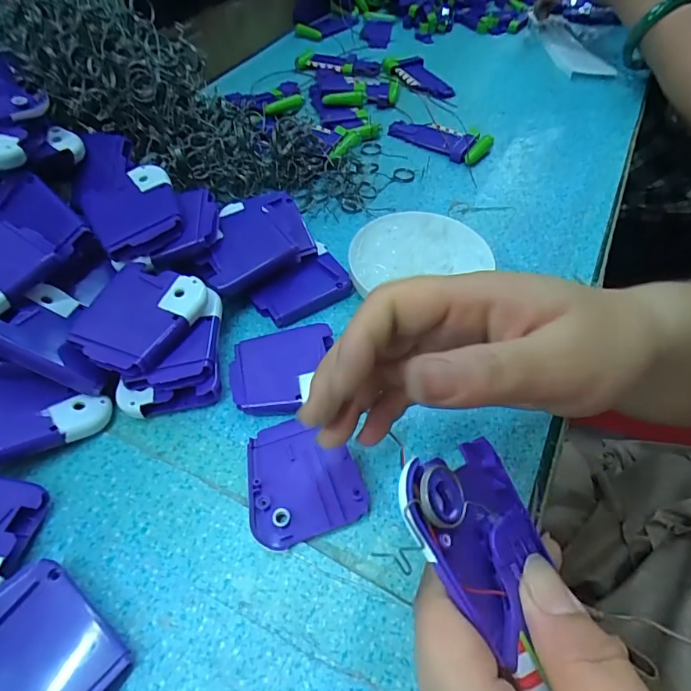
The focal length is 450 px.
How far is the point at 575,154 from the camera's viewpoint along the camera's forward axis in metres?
0.401

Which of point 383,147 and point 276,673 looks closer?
point 276,673

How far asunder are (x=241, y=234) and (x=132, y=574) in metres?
0.192

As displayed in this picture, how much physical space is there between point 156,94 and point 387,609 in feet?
1.072

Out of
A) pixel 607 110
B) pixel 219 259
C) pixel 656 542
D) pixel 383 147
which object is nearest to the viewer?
pixel 219 259

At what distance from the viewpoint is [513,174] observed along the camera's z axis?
0.378m

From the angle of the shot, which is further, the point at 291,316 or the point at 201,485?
the point at 291,316

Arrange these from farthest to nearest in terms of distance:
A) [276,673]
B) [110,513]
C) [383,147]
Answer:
[383,147], [110,513], [276,673]

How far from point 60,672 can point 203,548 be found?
2.43 inches

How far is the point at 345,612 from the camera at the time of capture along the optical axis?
187 mm

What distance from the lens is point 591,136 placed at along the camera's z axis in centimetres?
41.7

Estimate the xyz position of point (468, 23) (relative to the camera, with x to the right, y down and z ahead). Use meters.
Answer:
(0.166, -0.434, 0.602)

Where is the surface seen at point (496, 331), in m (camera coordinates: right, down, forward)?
(0.056, -0.005, 0.165)

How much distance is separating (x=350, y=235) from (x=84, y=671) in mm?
281

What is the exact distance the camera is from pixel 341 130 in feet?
1.250

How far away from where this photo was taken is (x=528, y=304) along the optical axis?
16.0 centimetres

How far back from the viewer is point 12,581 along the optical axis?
0.175 m

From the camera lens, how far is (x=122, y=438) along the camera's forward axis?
0.756ft

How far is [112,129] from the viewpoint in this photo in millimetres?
292

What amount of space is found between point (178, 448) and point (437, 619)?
15.5 cm

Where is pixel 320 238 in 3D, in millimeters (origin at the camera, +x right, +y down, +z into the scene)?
(-18, -78, 329)

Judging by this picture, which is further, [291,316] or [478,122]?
[478,122]

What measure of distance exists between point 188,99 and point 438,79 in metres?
0.295
